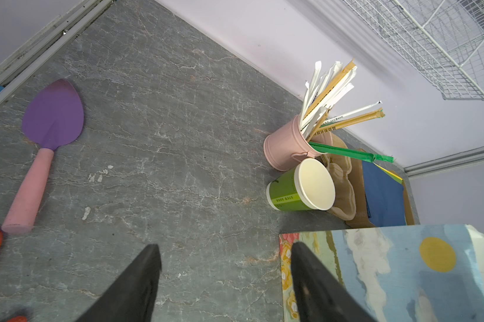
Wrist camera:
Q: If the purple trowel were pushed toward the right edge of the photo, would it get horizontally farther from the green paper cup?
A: no
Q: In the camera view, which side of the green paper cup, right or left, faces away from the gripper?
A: right
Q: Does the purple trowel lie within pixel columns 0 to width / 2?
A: yes
